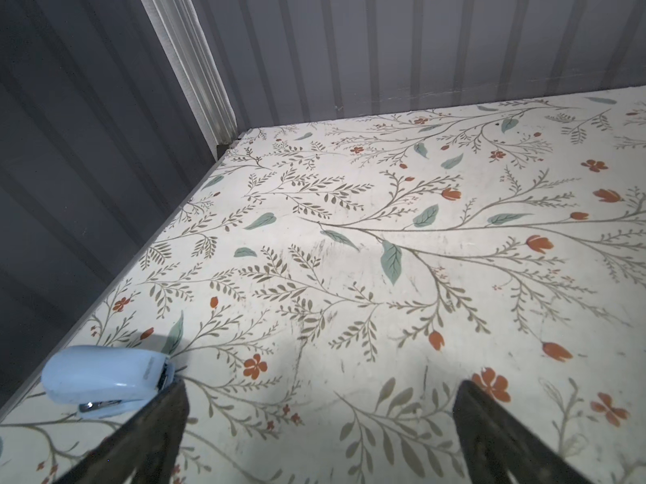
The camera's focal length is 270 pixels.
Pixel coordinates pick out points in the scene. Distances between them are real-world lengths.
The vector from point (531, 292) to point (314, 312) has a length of 5.2 in.
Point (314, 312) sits 7.2 in from the camera.
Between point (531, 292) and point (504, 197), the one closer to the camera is point (531, 292).
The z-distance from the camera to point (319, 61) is 15.2 in.
